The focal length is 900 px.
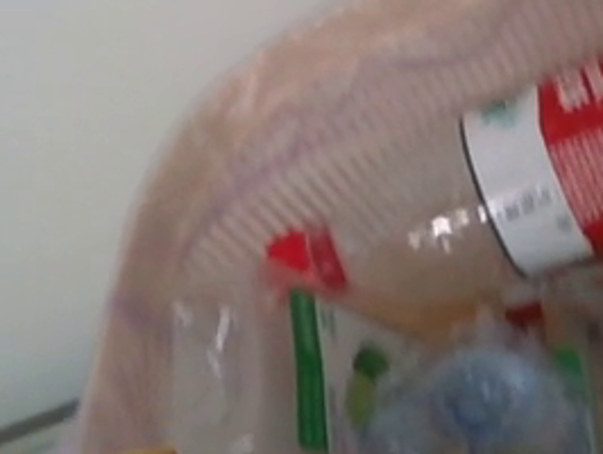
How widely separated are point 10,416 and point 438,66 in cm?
66.1

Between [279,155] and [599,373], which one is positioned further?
[279,155]

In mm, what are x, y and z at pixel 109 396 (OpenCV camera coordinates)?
(-56, 50, 279)

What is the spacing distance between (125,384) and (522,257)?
0.429 feet

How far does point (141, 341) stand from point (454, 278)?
0.107 m

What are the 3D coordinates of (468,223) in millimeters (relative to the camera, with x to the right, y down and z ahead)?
(57, -1, 302)

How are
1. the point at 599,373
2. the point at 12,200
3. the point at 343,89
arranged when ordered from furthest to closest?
the point at 12,200 → the point at 343,89 → the point at 599,373

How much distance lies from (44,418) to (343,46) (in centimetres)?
61.1

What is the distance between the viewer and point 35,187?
0.610 m

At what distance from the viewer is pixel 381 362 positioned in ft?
1.006

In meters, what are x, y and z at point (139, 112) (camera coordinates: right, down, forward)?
(-0.097, -0.070, 0.558)

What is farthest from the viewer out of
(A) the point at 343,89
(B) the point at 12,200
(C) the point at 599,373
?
(B) the point at 12,200

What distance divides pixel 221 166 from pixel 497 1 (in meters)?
0.113

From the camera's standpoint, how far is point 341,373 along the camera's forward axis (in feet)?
0.954

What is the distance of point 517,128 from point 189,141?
0.372ft

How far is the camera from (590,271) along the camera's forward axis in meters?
0.291

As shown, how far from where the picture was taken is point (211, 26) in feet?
1.657

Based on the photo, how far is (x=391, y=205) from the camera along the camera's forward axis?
35.6 centimetres

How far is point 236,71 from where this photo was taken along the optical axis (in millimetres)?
334

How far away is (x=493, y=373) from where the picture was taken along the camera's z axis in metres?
0.262

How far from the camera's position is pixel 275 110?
1.062 feet

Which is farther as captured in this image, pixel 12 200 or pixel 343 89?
pixel 12 200
